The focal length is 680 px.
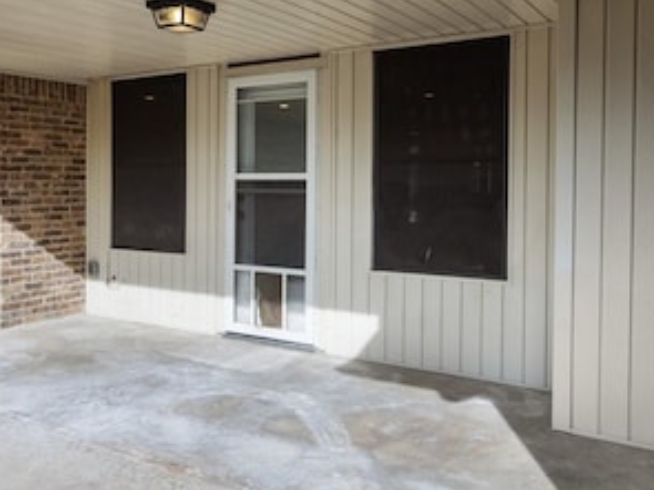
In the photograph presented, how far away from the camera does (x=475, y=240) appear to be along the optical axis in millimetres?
4689

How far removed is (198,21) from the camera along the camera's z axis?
3648mm

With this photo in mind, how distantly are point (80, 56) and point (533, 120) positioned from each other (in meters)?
3.40

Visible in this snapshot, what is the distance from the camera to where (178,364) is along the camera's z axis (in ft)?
16.0

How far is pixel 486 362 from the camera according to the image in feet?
15.5

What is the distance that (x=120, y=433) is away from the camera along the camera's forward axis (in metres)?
3.52

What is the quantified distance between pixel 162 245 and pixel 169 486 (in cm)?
346

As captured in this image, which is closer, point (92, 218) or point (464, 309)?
point (464, 309)

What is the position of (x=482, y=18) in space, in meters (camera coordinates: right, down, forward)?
(0.95, -1.40, 4.18)

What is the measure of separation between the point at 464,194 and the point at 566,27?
1.41m

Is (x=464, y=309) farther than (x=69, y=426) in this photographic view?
Yes

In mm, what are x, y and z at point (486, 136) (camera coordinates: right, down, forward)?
(1045, -733, 4584)

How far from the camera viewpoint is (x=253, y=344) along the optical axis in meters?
5.52

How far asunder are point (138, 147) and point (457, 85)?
10.1 ft

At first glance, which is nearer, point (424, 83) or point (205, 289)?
point (424, 83)

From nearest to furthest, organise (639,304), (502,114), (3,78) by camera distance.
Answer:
(639,304), (502,114), (3,78)

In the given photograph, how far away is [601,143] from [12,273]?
484 centimetres

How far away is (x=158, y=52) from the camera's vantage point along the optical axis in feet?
16.6

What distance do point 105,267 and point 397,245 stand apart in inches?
122

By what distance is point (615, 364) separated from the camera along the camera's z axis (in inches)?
143

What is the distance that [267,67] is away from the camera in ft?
17.6

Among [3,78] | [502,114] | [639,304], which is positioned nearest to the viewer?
[639,304]

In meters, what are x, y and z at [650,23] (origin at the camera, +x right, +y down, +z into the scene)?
(1.57, -1.10, 3.41)
